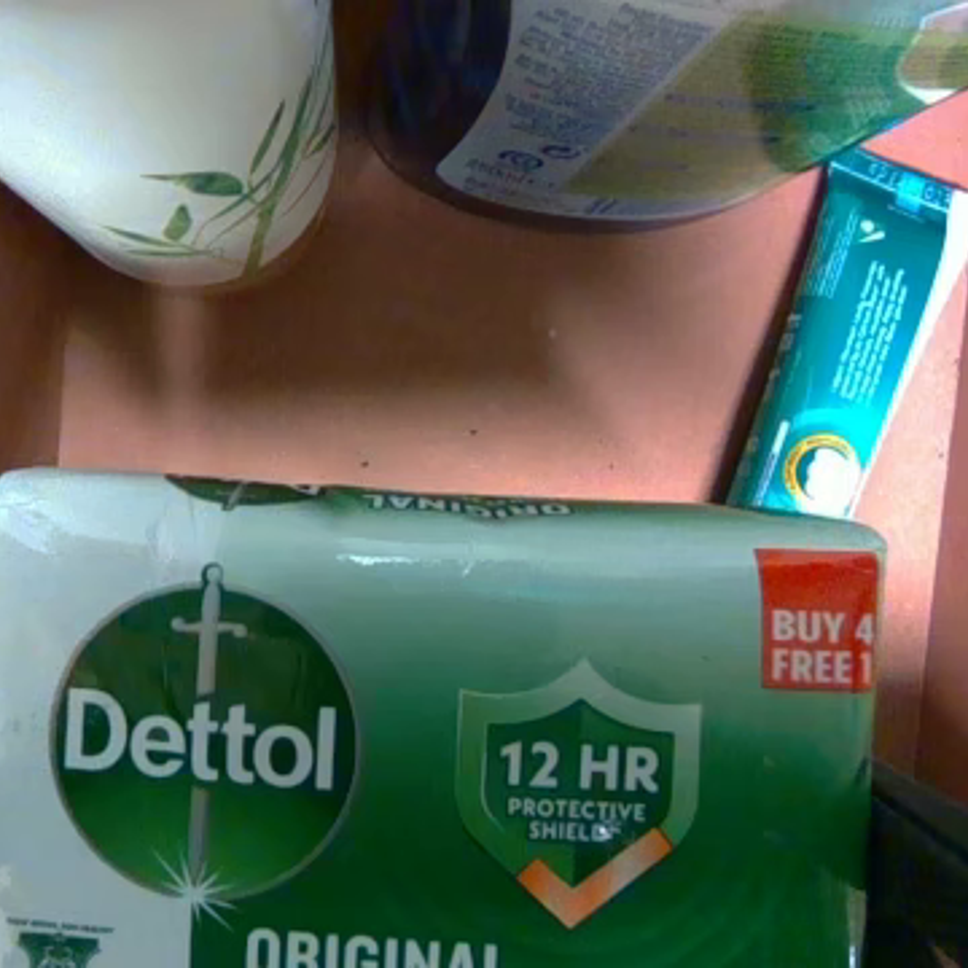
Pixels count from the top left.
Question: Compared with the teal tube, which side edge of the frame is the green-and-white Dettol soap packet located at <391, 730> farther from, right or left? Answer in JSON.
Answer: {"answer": "right"}

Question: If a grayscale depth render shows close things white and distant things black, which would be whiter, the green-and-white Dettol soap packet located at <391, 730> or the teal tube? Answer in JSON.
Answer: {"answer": "the green-and-white Dettol soap packet"}

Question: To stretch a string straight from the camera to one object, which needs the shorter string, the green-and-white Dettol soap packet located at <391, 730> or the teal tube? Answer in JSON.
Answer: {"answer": "the green-and-white Dettol soap packet"}

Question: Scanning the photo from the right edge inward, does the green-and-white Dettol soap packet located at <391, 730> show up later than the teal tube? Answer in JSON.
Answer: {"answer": "yes"}

